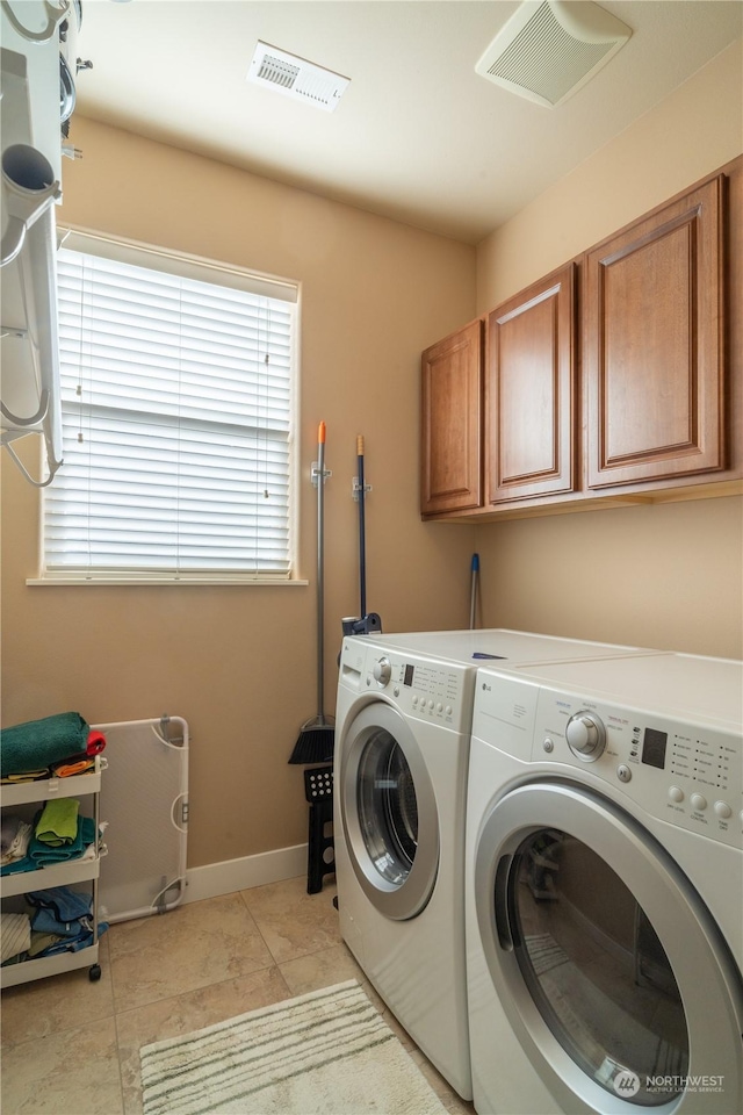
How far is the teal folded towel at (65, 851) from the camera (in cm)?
167.5
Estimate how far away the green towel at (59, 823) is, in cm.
170.6
